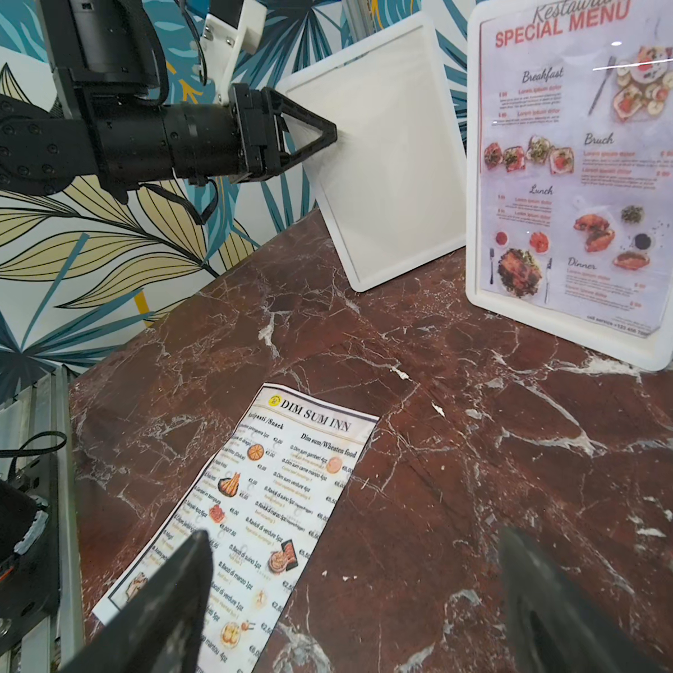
left or right the menu at pixel (264, 494): left
gripper advance to level with the menu at pixel (264, 494): 0.158 meters
